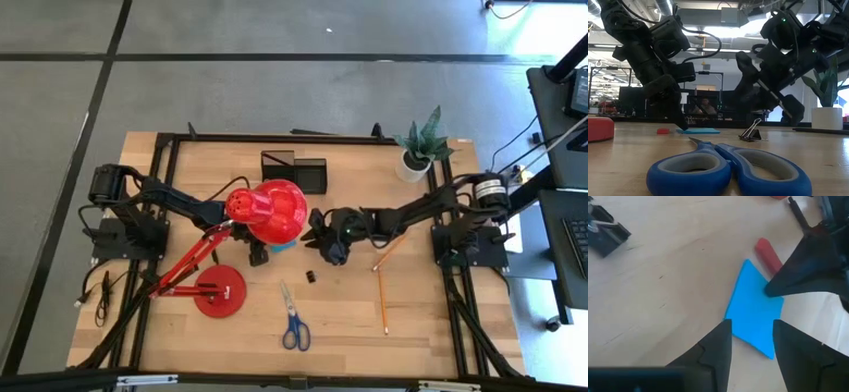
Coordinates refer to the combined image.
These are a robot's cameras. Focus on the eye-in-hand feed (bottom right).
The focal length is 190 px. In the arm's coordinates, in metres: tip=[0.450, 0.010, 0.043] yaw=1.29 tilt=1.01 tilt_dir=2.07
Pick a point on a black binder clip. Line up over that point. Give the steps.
Black binder clip: at (588, 224)
Going straight down, the gripper lands at: (695, 333)
Error right in the picture ≈ -0.076 m
Error up in the picture ≈ 0.048 m
Picture right, in the arm's axes = (cos(yaw), sin(yaw)) = (cos(1.29), sin(1.29)) = (0.277, 0.961)
Picture up, in the arm's axes = (-sin(yaw), cos(yaw)) = (-0.961, 0.277)
Move = error right × picture right + error up × picture up = -0.076 × (0.277, 0.961) + 0.048 × (-0.961, 0.277) = (-0.067, -0.060) m
Target = tip + move = (0.450, 0.010) + (-0.067, -0.060) = (0.383, -0.050) m
Distance to move = √((-0.067)² + (-0.060)²) = 0.090 m
Lined up before the move (within 0.02 m)? 0.090 ≥ 0.02, so no
